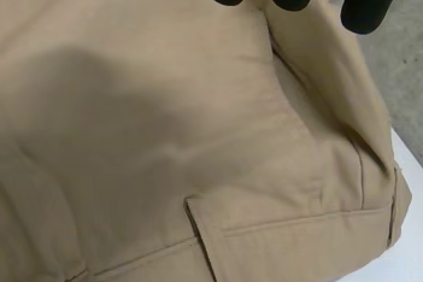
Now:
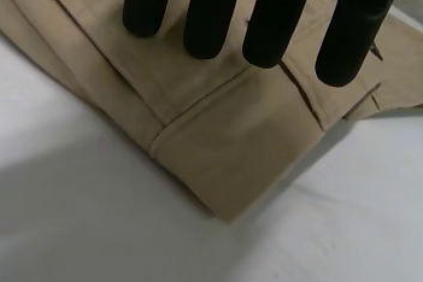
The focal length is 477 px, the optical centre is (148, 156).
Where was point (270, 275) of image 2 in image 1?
out of view
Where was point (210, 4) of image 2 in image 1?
moved
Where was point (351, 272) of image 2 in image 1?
out of view
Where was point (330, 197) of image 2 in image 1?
out of view
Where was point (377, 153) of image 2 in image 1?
out of view
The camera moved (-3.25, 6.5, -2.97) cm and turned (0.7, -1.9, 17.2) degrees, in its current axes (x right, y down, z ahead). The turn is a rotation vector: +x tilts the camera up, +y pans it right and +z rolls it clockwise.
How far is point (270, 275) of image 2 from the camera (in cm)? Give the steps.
Same point in image 1: out of view, so can't triangulate
Depth by eye ~ 16.9 cm
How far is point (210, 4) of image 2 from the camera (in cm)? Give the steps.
Same point in image 1: it moved, so can't triangulate
Depth by eye ~ 14.4 cm
